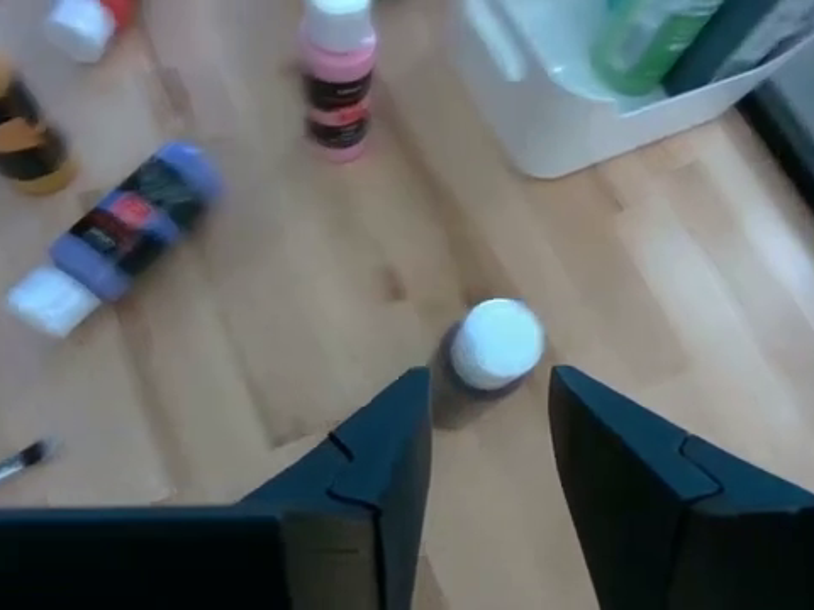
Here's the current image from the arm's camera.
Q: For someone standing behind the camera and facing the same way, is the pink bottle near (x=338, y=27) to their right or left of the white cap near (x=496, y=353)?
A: Left.
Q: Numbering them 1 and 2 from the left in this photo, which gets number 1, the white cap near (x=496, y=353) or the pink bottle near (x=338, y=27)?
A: The pink bottle.
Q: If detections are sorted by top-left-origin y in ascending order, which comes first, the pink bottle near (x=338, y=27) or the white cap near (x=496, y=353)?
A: The pink bottle.
